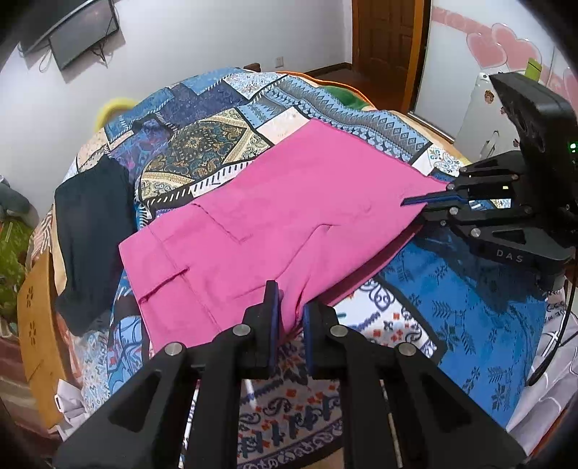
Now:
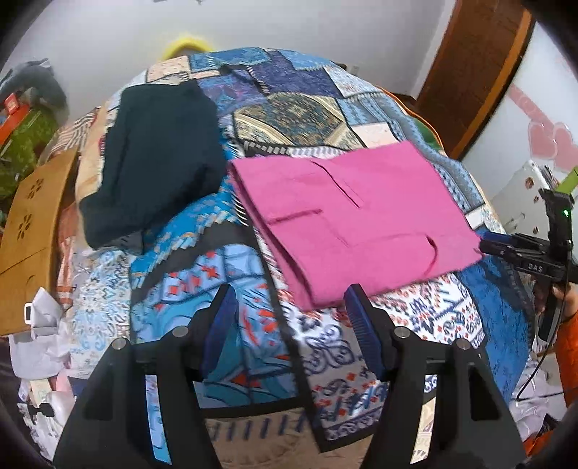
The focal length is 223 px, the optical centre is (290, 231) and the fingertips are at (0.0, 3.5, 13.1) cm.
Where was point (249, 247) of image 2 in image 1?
[134, 317]
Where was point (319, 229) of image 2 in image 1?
[184, 293]
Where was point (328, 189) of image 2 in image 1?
[205, 233]
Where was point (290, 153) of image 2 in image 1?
[191, 192]
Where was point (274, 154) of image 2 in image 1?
[175, 201]
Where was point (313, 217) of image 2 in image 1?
[178, 281]
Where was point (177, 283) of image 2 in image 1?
[113, 354]
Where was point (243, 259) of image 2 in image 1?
[130, 329]
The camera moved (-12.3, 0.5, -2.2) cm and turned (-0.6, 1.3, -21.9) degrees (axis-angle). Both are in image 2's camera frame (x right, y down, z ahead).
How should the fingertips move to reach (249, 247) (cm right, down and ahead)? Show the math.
Match in image 1: (134, 317)
Lens distortion: too large to triangulate
Estimated depth ≈ 16.6 cm
Right of the camera = (x − centre x) × depth ÷ focal length = (249 − 290) × 16.6 ÷ 223 = -3.1 cm
Down from the camera = (y − centre y) × depth ÷ focal length = (247 − 231) × 16.6 ÷ 223 = 1.2 cm
Offset = (right, down, depth) − fingertips = (-3.1, 1.2, 16.6) − (0.0, 3.5, 13.1) = (-3.1, -2.3, 3.5) cm
Between the fingers? no
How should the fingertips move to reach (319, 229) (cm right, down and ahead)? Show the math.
Match in image 1: (184, 293)
Lens distortion: too large to triangulate
Estimated depth ≈ 17.3 cm
Right of the camera = (x − centre x) × depth ÷ focal length = (319 − 290) × 17.3 ÷ 223 = 2.2 cm
Down from the camera = (y − centre y) × depth ÷ focal length = (229 − 231) × 17.3 ÷ 223 = -0.2 cm
Offset = (right, down, depth) − fingertips = (2.2, -0.2, 17.3) − (0.0, 3.5, 13.1) = (2.2, -3.7, 4.2) cm
Between the fingers? no
